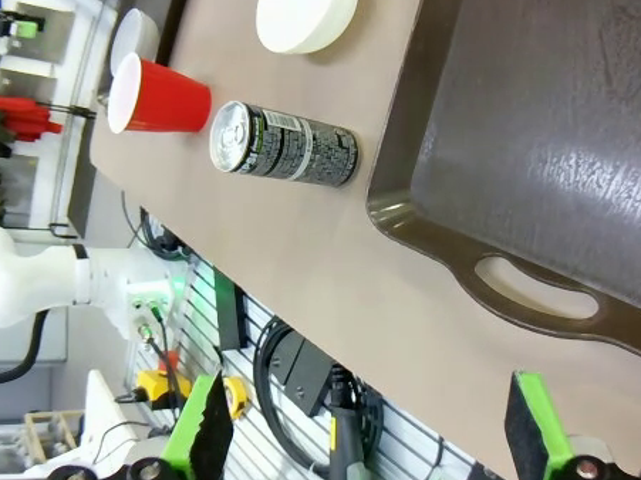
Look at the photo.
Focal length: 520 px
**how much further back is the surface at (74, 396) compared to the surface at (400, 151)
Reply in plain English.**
Looks like 141.2 in.

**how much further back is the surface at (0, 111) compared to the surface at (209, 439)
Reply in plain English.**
Looks like 114.4 in.

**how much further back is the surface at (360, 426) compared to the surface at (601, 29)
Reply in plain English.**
Looks like 11.7 in.

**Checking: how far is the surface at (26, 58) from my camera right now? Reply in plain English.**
123.4 in.

